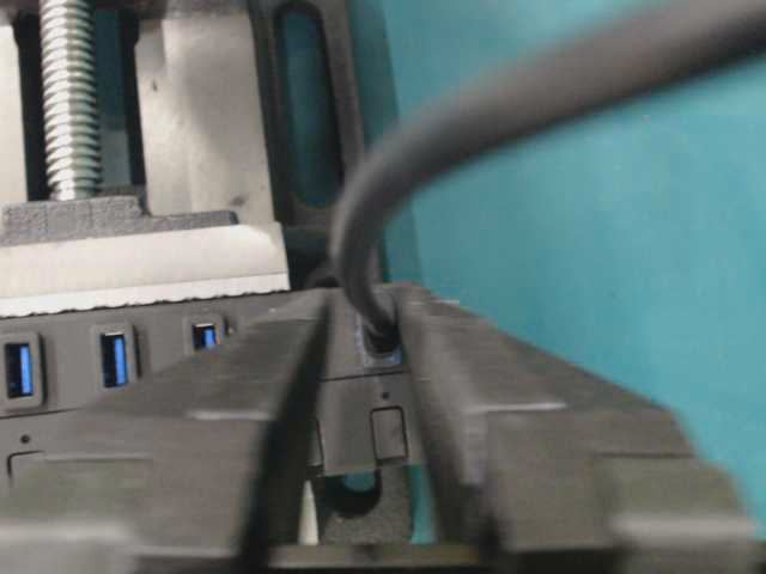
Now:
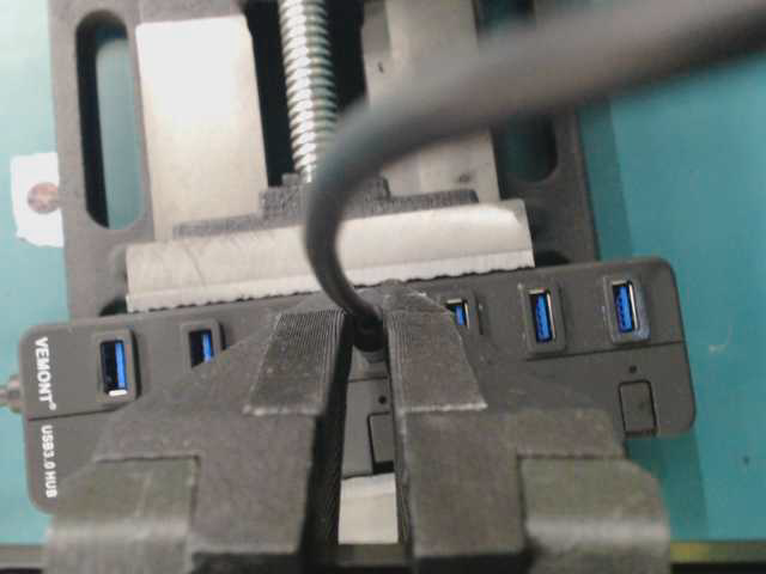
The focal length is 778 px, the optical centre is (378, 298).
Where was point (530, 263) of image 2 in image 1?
[285, 287]
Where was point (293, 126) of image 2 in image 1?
[49, 139]
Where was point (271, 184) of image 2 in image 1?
[31, 197]
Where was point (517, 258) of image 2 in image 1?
[271, 282]
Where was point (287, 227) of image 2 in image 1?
[29, 246]
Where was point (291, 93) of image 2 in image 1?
[48, 106]
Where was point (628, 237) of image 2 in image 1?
[417, 266]
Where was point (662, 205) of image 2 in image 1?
[451, 235]
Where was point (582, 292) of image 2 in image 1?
[337, 317]
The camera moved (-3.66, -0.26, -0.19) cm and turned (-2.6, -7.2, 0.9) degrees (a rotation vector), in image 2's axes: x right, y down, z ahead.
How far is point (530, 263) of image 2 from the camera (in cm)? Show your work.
In image 1: (285, 287)
Lens distortion: small
Without the rotation = (285, 287) rotated by (2.6, 7.2, -0.9) degrees = (383, 252)
Parallax in x = 383 - 530 = -147 px
Pixels from centre = 383 - 378 = 5 px
Depth = (focal length * move right - pixels from centre * move ahead) / parallax = (778 * (-3.66) - 5 * (-0.19)) / (-147) = (-2847.48 - (-0.95)) / (-147) = -2846.53 / (-147) = 19.4 cm
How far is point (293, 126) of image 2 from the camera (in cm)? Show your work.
In image 1: (49, 139)
Lens distortion: small
Without the rotation = (49, 139) rotated by (2.6, 7.2, -0.9) degrees = (154, 114)
Parallax in x = 154 - 293 = -139 px
Pixels from centre = 154 - 378 = -224 px
Depth = (focal length * move right - pixels from centre * move ahead) / parallax = (778 * (-3.66) - (-224) * (-0.19)) / (-139) = (-2847.48 - 42.56) / (-139) = -2890.04 / (-139) = 20.8 cm
